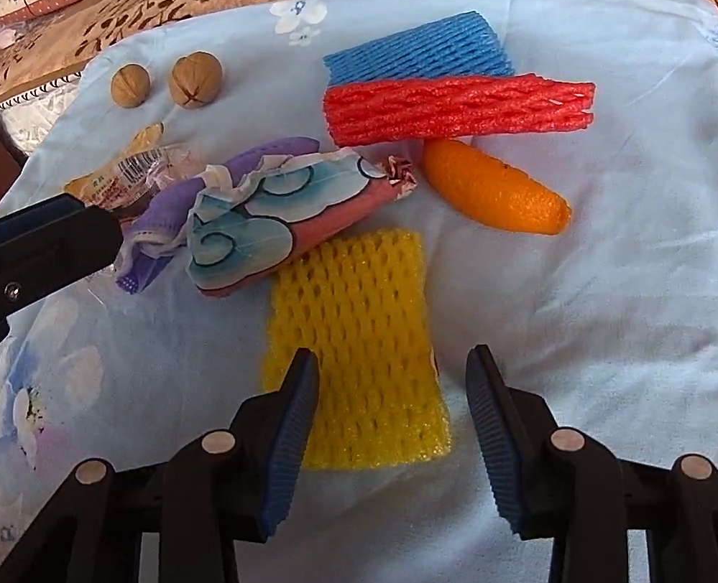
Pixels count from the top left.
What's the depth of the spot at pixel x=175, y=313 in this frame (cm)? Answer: 16.8 centimetres
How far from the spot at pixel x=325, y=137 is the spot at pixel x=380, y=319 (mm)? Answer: 107 millimetres
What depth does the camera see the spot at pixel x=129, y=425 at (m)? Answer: 0.147 metres
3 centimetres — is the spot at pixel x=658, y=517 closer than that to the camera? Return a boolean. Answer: false
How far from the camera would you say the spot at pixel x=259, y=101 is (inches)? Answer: 9.0 inches
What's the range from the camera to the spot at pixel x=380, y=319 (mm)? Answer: 132 millimetres
